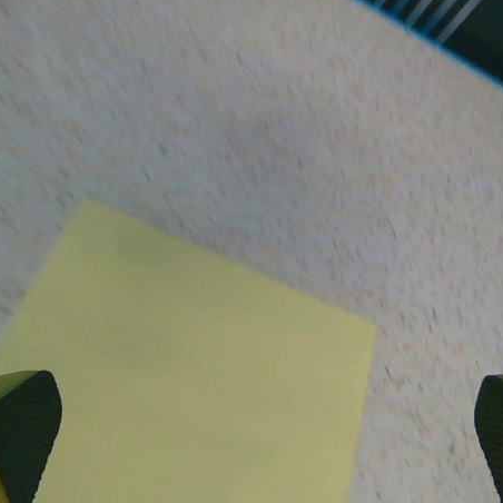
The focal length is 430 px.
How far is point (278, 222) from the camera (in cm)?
28.4
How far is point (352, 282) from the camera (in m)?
0.28
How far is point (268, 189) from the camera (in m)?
0.29
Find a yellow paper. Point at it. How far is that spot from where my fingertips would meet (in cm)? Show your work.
Where the fingertips would meet: pixel (266, 394), depth ≈ 9.3 cm
Yellow paper: pixel (211, 383), depth ≈ 23.1 cm
Forward = object depth - fingertip depth = 23.1 - 9.3 = 13.8 cm
Right of the fingertips ≈ -2.7 cm
Down from the fingertips ≈ 4.5 cm
Distance = √(forward² + right² + down²) = √(13.8² + (-2.7)² + 4.5²) = 14.8 cm
